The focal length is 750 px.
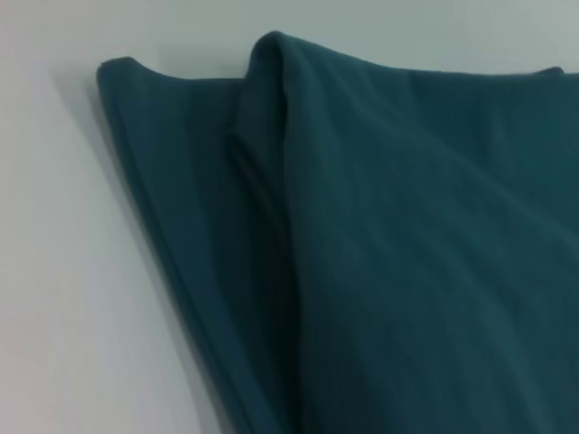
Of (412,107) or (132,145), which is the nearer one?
(132,145)

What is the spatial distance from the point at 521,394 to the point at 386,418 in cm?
4.6

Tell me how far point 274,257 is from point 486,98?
0.567 ft

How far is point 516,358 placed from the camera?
235 millimetres

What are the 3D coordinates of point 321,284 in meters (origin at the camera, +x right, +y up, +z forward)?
(0.010, -0.021, 0.228)

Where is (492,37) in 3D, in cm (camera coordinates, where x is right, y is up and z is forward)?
(11.7, 10.4, 43.6)

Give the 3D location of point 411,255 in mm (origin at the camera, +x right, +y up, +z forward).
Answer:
(39, -12, 244)

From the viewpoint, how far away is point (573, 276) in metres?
0.27

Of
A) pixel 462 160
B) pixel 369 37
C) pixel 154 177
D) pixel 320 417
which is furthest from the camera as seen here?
pixel 369 37

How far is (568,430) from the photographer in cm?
23.1

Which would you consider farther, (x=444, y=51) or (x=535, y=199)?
(x=444, y=51)

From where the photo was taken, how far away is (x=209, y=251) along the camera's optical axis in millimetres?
241

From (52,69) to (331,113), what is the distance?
0.10 m

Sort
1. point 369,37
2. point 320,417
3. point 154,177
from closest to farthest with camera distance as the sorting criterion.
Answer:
1. point 320,417
2. point 154,177
3. point 369,37

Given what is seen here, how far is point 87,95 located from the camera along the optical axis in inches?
10.90

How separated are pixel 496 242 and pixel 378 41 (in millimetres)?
152

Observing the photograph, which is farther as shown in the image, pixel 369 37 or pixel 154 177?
pixel 369 37

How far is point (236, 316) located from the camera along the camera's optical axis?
0.23m

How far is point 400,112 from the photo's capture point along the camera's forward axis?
31.7cm

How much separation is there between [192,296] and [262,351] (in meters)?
0.03

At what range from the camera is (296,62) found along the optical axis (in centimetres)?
27.2

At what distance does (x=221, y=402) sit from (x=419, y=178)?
0.11 m

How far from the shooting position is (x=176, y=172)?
25.3cm
